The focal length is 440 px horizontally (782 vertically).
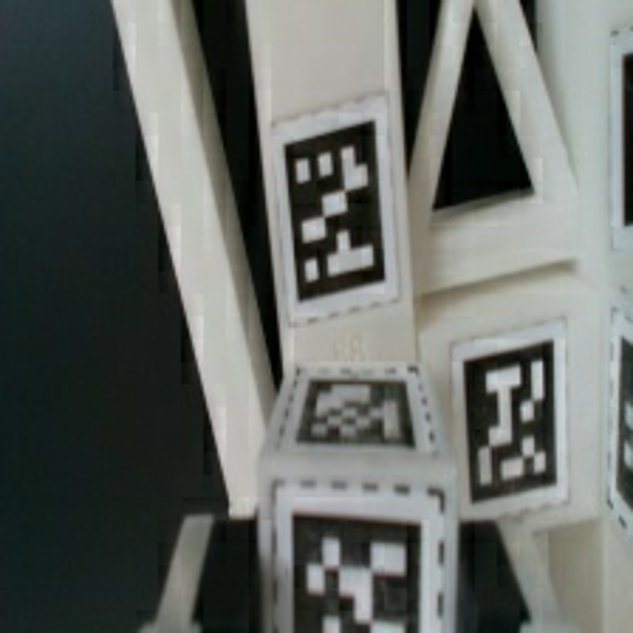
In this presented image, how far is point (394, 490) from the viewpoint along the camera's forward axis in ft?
0.218

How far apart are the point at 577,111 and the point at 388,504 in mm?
74

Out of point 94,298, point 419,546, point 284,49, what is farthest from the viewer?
point 94,298

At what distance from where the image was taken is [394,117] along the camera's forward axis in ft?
0.315

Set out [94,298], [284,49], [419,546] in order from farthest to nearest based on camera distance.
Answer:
1. [94,298]
2. [284,49]
3. [419,546]

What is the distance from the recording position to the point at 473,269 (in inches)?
4.26

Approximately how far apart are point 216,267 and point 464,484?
72 millimetres

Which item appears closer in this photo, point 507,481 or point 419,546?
point 419,546

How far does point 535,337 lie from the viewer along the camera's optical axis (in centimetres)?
10.2

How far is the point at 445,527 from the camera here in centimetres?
6.6

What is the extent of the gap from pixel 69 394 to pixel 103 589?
0.054 metres

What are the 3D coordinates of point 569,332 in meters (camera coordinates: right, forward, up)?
(0.056, 0.101, -0.003)

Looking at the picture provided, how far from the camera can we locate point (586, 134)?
0.332 ft

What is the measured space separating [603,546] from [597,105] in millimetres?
58

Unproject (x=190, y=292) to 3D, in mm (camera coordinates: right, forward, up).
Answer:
(-36, 124, 3)

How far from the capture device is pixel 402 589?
6.8 cm

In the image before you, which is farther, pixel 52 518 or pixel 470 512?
pixel 52 518

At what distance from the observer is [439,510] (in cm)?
6.6

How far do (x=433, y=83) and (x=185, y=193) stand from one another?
0.216 feet

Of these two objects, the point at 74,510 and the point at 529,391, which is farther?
the point at 74,510

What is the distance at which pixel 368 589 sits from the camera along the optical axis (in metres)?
0.068

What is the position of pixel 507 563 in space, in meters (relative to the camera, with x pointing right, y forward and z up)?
(0.030, 0.072, -0.023)
